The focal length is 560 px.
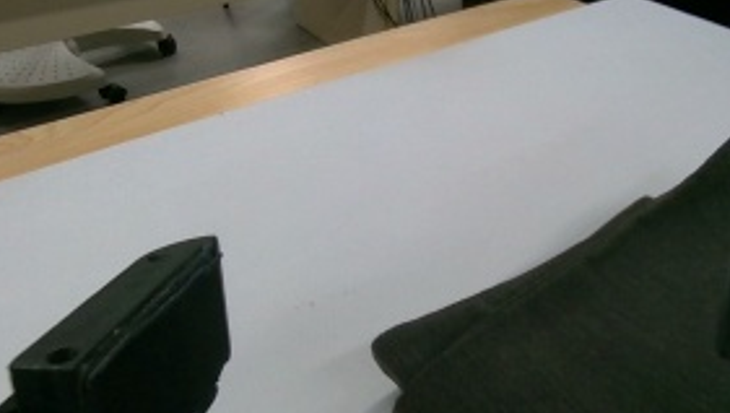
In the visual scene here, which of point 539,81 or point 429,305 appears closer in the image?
point 429,305

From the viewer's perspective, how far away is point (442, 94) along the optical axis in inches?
14.68

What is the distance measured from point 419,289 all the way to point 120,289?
6.68 inches

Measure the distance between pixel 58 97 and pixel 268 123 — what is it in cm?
147.8

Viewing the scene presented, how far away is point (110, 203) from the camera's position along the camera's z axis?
0.969 ft

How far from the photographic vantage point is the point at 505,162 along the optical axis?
30.8cm

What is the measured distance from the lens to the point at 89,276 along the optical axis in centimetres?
25.4

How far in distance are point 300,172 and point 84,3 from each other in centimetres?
114.6

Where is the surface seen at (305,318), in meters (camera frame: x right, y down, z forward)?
(-0.024, 0.045, 0.228)

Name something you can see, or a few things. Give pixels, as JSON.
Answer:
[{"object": "cloth", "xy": [640, 409]}]

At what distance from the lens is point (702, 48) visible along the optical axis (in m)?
0.417

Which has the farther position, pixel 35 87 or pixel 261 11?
pixel 261 11

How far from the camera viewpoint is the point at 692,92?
0.364 m

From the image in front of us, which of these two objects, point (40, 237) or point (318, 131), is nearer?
point (40, 237)

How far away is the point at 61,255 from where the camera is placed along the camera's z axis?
10.48 inches

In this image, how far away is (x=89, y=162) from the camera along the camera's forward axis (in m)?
0.327

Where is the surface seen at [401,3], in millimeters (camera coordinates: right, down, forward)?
(108, -583, 1632)

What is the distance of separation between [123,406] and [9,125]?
1.783 metres
